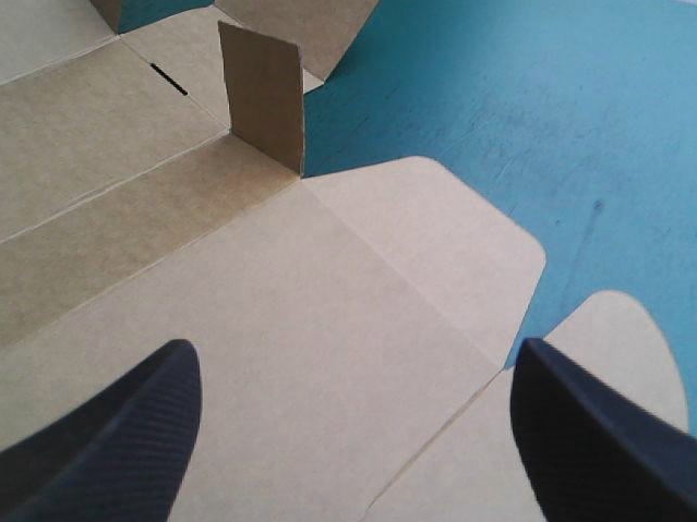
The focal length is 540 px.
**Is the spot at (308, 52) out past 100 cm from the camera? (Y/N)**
N

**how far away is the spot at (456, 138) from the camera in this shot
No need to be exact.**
43 cm

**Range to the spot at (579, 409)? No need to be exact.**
9 cm

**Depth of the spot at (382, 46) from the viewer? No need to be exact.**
51 cm

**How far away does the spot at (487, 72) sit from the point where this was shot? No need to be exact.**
49 cm

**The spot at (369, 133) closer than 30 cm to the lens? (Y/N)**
N

